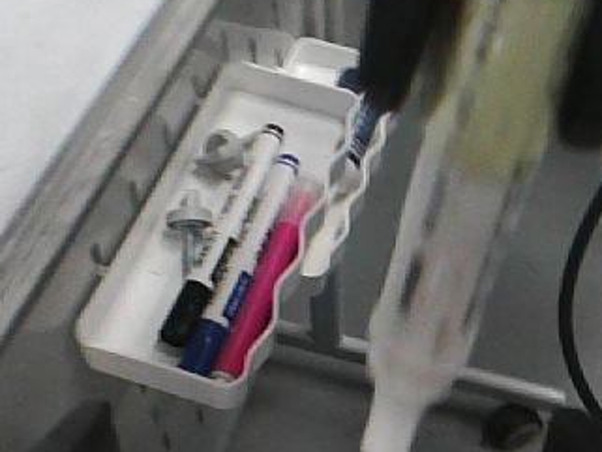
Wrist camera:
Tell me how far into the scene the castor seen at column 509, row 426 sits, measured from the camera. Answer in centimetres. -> 114.4
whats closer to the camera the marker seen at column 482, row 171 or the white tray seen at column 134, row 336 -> marker
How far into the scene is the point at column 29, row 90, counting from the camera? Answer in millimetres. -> 309
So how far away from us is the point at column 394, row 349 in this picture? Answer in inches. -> 5.3
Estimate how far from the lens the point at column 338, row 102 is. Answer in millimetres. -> 549
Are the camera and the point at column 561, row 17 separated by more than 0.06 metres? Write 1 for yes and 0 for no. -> 1
